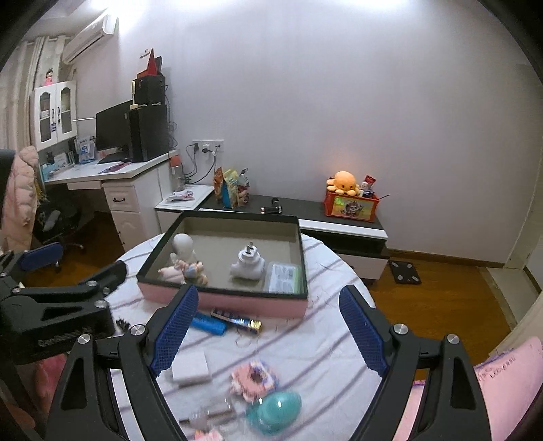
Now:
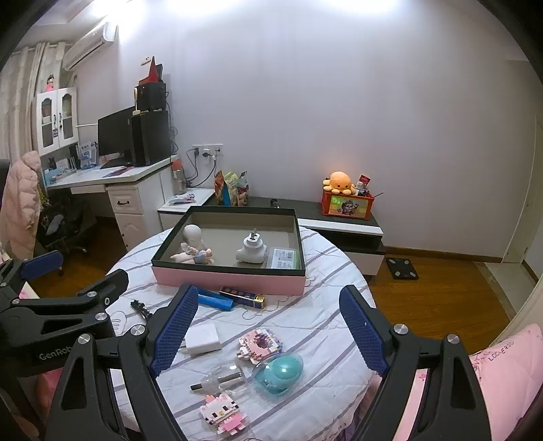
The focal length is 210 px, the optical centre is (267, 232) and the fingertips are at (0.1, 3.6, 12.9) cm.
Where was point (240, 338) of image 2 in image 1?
[233, 369]
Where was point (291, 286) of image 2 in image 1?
[291, 310]
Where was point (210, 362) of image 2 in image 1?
[199, 394]
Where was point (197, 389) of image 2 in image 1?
[185, 423]
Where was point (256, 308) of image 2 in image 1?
[251, 333]
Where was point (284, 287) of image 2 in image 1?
[283, 311]
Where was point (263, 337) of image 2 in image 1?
[258, 372]
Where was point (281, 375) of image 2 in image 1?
[276, 415]
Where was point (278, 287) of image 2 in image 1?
[276, 310]
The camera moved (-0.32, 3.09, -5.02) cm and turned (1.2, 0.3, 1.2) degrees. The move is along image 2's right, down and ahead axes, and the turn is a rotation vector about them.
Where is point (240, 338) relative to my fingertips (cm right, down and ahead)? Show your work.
In image 1: (233, 369)
Lens distortion: too large to triangulate
Estimated depth ≈ 26.8 cm
Right of the camera ≈ -3.7 cm
Down from the camera ≈ 14.9 cm
From the fingertips = (right, down, depth) - fingertips = (-3.7, 14.9, 26.8) - (0.1, 3.6, 12.9) = (-3.8, 11.3, 13.9) cm
Would the fingertips close on that exact spot? no
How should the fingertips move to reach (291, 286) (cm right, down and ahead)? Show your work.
In image 1: (291, 310)
Lens distortion: too large to triangulate
Estimated depth ≈ 34.6 cm
Right of the camera ≈ 4.1 cm
Down from the camera ≈ 9.1 cm
From the fingertips = (right, down, depth) - fingertips = (4.1, 9.1, 34.6) - (0.1, 3.6, 12.9) = (4.0, 5.5, 21.7) cm
Would the fingertips close on that exact spot? no
